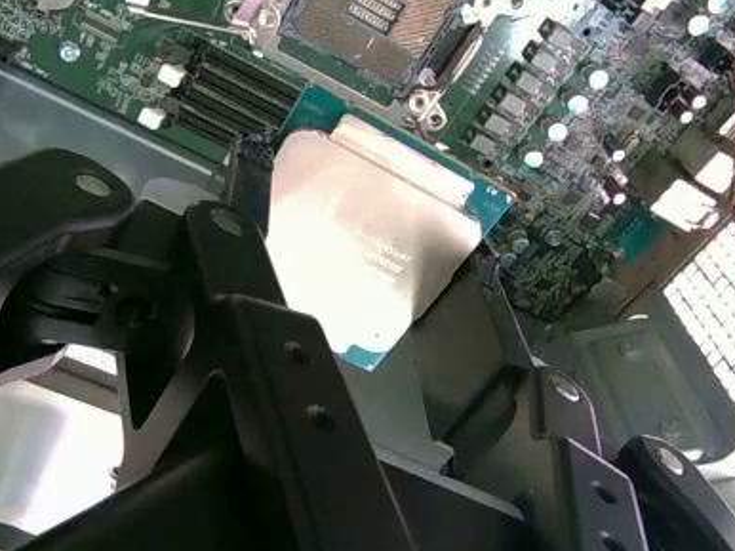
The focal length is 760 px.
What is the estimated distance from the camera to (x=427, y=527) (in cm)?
8.7

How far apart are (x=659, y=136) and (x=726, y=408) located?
4.72 inches

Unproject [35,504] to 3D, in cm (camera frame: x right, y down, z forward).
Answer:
(-17.2, 11.8, 37.5)

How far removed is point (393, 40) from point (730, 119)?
0.460 ft

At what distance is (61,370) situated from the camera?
194 millimetres

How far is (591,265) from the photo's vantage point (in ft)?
1.194

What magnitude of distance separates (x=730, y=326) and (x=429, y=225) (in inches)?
7.46

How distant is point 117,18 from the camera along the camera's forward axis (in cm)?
28.9

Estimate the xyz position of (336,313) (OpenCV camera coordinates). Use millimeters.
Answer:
(-7, 8, 161)

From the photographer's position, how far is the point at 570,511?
91 mm

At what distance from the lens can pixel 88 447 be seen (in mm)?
401

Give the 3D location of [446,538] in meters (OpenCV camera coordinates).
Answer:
(0.009, 0.030, 0.087)

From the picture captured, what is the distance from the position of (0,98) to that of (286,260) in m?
0.187

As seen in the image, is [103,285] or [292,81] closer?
[103,285]

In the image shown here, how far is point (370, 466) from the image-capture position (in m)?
0.078

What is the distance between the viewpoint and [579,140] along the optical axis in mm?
330

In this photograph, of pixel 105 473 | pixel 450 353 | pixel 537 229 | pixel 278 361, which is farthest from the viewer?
pixel 105 473

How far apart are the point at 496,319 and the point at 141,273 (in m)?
0.068

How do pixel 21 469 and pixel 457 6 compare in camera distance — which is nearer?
pixel 457 6

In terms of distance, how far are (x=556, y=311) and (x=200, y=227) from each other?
0.990 feet

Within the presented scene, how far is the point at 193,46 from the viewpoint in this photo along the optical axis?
29.1 cm

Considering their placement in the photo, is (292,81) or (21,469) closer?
(292,81)

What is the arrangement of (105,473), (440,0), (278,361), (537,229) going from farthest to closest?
(105,473), (537,229), (440,0), (278,361)
